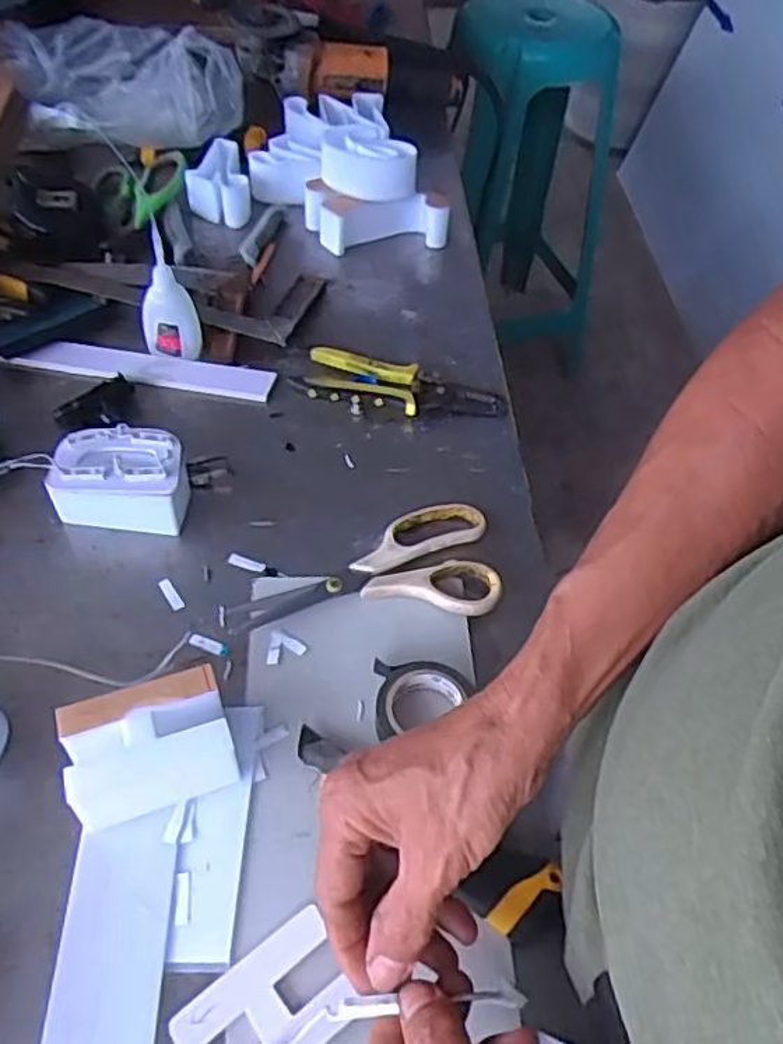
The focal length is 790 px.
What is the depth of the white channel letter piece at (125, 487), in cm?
54.3
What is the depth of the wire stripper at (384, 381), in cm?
64.1
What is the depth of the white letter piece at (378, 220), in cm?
77.0
